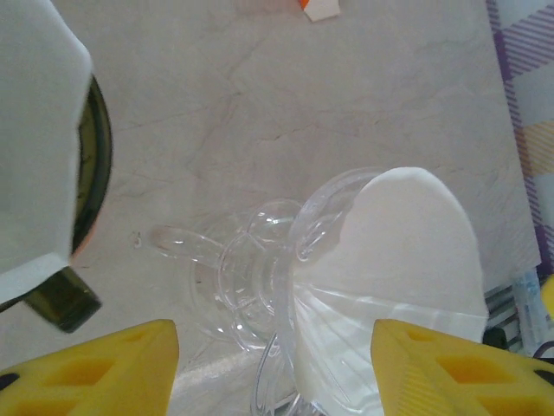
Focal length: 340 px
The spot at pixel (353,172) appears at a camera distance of 15 in.
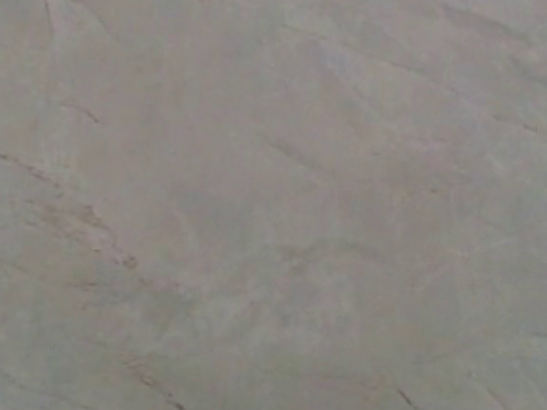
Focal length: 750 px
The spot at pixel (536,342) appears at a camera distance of 8 in.
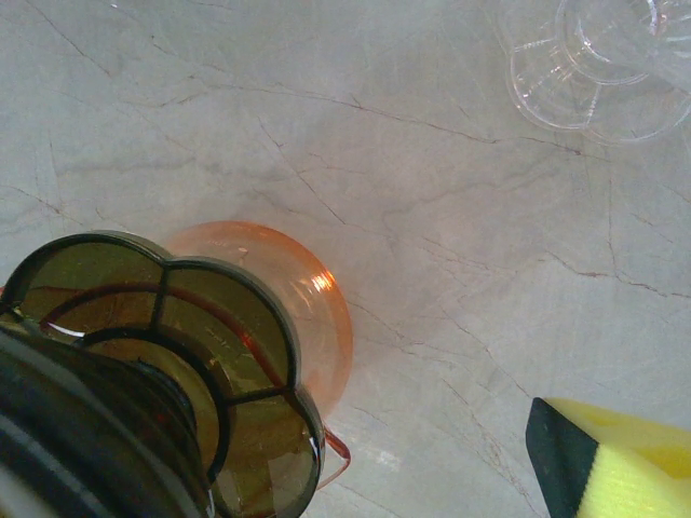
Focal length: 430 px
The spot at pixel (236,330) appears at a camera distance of 4 in.
